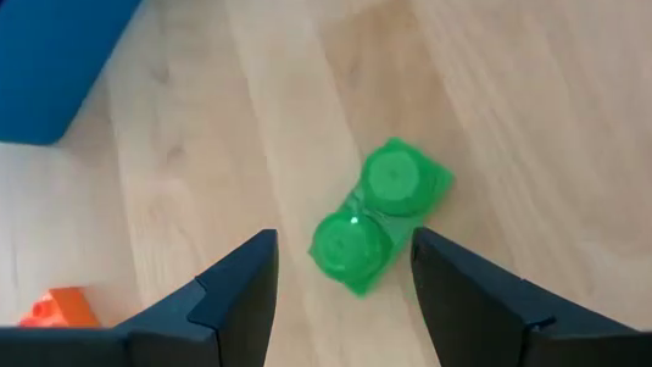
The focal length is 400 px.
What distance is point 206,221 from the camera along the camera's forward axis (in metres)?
0.210

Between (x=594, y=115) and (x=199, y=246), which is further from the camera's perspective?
(x=199, y=246)

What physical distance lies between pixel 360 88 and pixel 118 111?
0.154m

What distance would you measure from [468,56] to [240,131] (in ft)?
0.390

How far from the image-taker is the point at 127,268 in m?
0.220

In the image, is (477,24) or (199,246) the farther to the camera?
(199,246)

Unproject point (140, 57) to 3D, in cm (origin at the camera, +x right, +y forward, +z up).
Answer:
(-11.7, 24.3, 7.9)

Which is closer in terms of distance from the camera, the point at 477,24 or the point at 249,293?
the point at 249,293

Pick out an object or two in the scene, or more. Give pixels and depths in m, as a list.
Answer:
- green two-stud block (379,210): 0.166 m

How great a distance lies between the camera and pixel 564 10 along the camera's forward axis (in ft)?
0.569

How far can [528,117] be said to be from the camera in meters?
0.171

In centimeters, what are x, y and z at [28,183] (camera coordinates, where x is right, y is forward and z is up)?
(-20.0, 25.5, 0.0)

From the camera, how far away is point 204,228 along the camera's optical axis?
20.9 centimetres

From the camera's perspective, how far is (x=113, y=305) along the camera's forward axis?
21.8 cm

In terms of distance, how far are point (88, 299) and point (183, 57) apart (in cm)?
15.4

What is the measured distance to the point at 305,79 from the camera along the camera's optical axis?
206 millimetres

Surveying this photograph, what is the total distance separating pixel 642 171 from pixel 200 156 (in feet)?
0.662

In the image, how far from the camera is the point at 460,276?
79 millimetres
